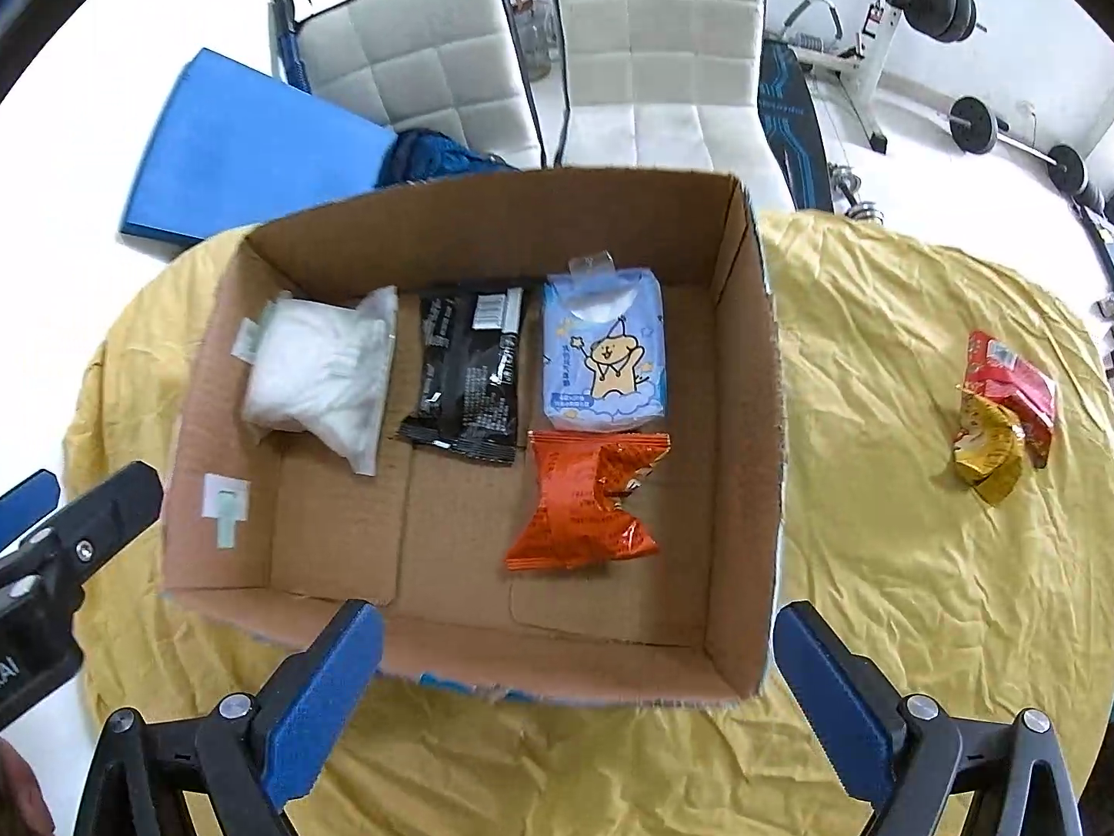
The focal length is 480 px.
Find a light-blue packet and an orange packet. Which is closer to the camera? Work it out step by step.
Light-blue packet: pixel (603, 326), depth ≈ 26.5 cm
Orange packet: pixel (578, 524), depth ≈ 22.5 cm
Depths: 22.5 < 26.5
Closer to the camera: orange packet
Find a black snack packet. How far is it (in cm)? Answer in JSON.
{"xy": [471, 333], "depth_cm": 29.2}
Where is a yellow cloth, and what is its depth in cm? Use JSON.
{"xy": [458, 820], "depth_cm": 25.3}
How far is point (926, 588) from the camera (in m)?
0.255
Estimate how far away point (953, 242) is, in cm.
105.1
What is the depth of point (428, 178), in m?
0.641
